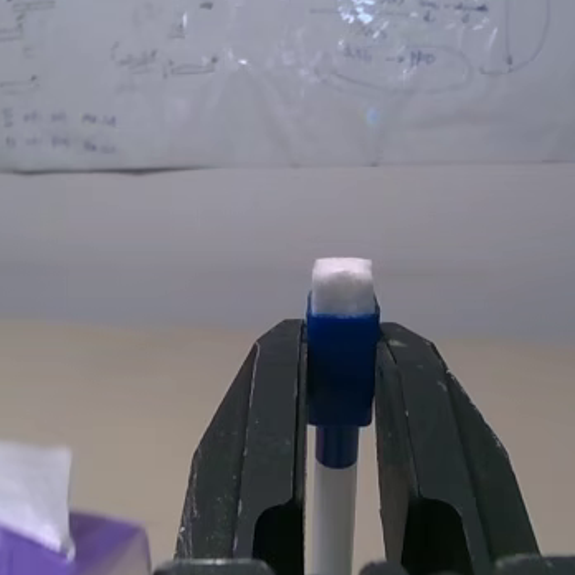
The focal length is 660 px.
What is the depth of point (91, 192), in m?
1.486
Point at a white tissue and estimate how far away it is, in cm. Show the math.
Position in the image: (10, 484)
Edge pixels: (6, 527), (29, 444)
Size in the image = sqrt((29 - 6)^2 + (527 - 444)^2) = 86 px
Physical size ≈ 4.8 cm
Distance = focal length * physical size / size in the image = 660 * 4.8 / 86 = 36.8 cm
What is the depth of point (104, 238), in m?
1.506
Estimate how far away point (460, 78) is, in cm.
132.0
